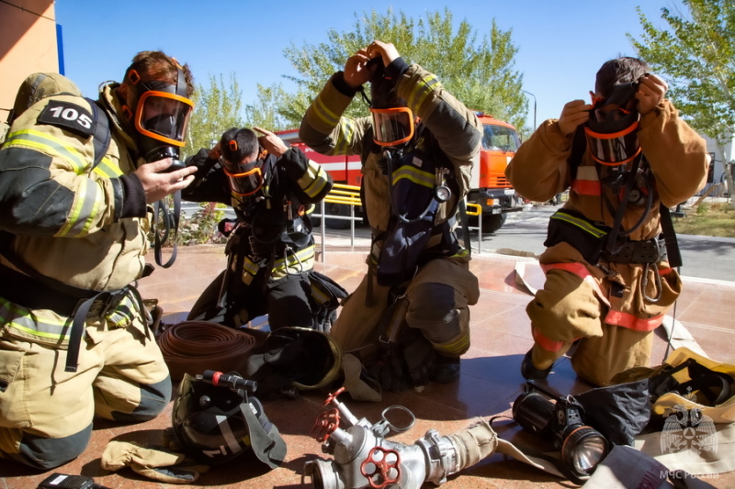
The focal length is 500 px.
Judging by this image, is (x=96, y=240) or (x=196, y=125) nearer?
(x=96, y=240)

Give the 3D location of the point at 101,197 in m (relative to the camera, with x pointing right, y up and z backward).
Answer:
(-1.04, 0.18, -1.97)

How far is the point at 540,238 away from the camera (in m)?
12.6

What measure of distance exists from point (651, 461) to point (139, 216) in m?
2.18

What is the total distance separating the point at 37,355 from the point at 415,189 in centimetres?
188

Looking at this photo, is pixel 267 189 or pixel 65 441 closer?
pixel 65 441

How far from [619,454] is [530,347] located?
1.59 meters

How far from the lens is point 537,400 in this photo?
2.28 m

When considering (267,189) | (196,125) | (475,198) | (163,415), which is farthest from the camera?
(196,125)

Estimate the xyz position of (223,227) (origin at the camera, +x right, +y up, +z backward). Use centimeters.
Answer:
(-107, 13, -376)

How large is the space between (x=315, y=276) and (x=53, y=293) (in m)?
1.76

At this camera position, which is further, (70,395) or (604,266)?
(604,266)

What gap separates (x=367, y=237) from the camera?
1245 cm

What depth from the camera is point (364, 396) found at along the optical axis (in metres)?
2.60

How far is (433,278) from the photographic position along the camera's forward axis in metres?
2.68

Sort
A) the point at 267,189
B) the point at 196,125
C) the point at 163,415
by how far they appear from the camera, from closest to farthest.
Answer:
the point at 163,415
the point at 267,189
the point at 196,125

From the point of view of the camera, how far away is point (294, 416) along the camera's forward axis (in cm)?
249

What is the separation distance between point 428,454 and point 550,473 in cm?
53

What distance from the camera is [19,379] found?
2.02m

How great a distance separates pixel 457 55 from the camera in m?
23.5

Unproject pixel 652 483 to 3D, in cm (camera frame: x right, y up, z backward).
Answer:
(101, -84, -178)

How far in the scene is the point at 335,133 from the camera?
9.96 ft

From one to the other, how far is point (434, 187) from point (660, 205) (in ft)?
3.92
